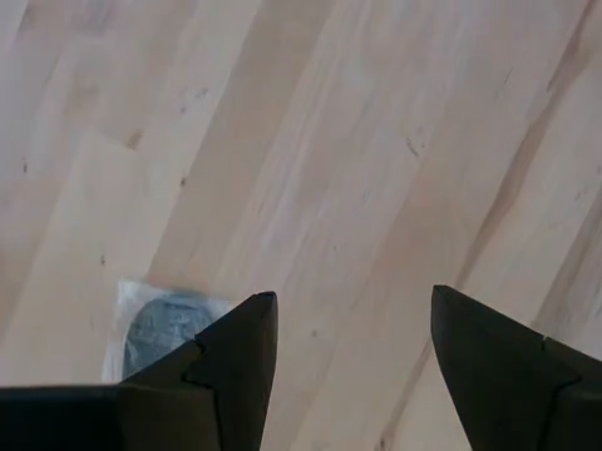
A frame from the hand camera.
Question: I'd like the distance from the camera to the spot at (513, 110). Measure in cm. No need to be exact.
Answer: about 23cm

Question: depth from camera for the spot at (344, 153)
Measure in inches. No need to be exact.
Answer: about 10in

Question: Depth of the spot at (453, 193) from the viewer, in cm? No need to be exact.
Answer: about 24cm

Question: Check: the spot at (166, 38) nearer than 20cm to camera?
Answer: no

